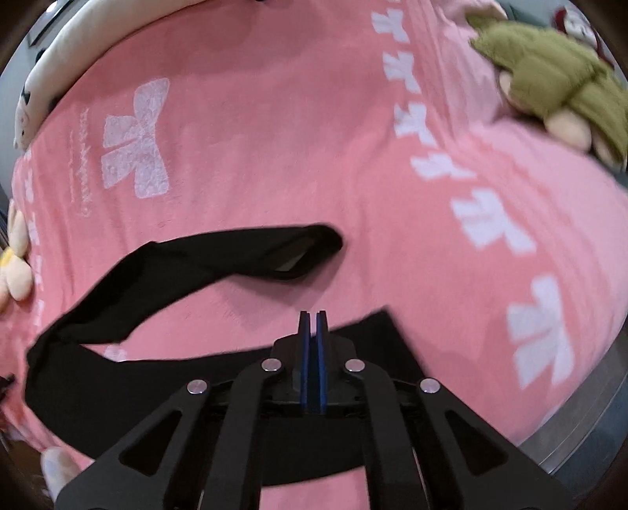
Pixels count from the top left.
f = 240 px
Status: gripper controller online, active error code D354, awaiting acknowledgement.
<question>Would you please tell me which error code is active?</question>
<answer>Error code D354</answer>
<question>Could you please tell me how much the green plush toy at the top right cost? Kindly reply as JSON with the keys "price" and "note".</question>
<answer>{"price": null, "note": "The price can't be told from the photo."}</answer>
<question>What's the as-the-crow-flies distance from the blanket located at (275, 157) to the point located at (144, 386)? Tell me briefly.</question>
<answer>38.1 cm or so.</answer>
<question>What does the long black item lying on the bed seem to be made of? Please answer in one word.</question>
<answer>Fabric</answer>
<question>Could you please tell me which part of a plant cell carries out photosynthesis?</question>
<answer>The chloroplast</answer>
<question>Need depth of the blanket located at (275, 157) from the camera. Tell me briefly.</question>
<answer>It's about 37.8 cm away.</answer>
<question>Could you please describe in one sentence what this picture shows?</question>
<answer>A black gripper reaches over a pink bed cover with white bow designs, on which a long piece of black cloth is lying, with some plush toys around the edges.</answer>
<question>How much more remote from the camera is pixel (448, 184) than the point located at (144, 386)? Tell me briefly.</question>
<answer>Just about 7.7 cm.</answer>
